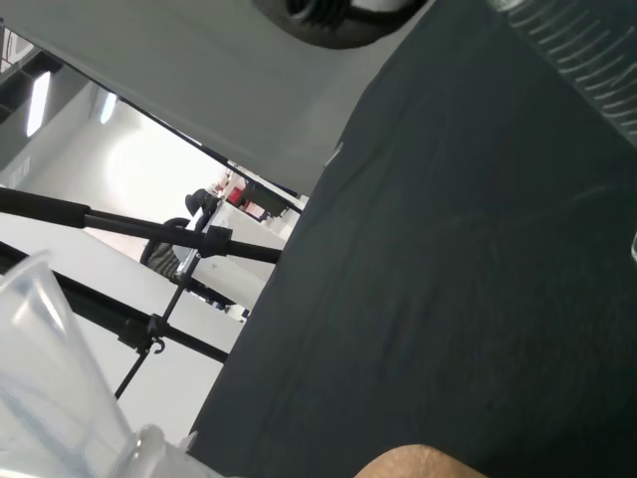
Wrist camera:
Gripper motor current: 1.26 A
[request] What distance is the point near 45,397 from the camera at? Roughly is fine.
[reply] 11 centimeters
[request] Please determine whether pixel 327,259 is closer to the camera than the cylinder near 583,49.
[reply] no
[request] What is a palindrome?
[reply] A palindrome is a word or phrase that reads the same forwards and backwards.
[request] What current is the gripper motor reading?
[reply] 1.26 A
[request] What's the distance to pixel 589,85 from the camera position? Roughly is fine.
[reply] 14 centimeters
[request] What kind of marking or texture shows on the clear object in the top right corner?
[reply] Evenly spaced ridges or lines
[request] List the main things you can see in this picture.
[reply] Dark cloth, black poles, clear plastic piece, grey panel, ceiling lights
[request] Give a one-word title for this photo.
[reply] Workspace
